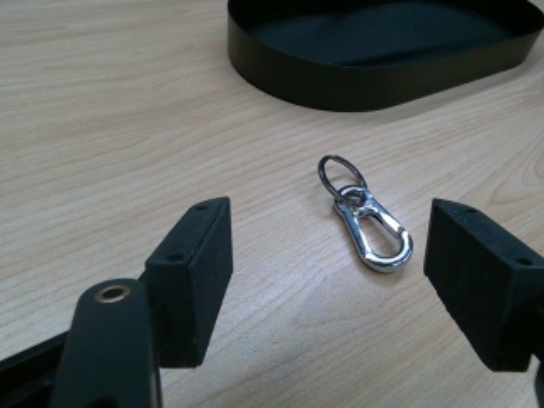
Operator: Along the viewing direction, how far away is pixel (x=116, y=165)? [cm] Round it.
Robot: Looks like 19 centimetres.
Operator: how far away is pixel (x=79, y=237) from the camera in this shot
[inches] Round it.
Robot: It's about 6 inches away.
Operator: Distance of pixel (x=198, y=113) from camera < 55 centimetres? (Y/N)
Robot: Y
